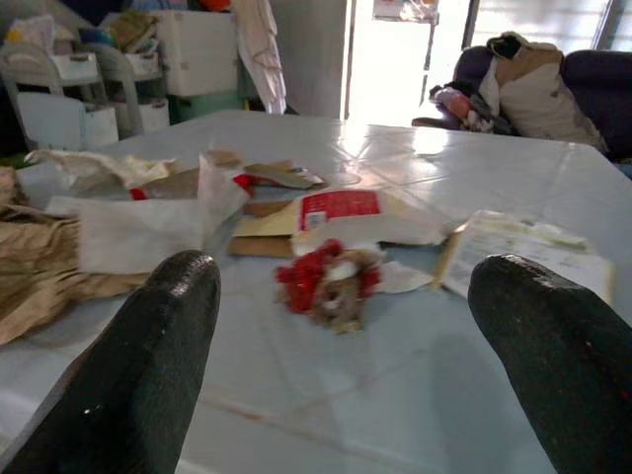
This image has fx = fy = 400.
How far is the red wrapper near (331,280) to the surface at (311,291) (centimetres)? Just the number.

1.4

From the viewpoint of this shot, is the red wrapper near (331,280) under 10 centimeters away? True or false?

False

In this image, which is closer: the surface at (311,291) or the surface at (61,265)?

surface at (311,291)

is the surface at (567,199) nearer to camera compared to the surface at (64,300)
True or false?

False

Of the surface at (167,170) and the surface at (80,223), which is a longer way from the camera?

surface at (167,170)

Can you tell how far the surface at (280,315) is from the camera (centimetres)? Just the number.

27.1

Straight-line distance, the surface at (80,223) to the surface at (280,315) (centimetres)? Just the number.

16.6

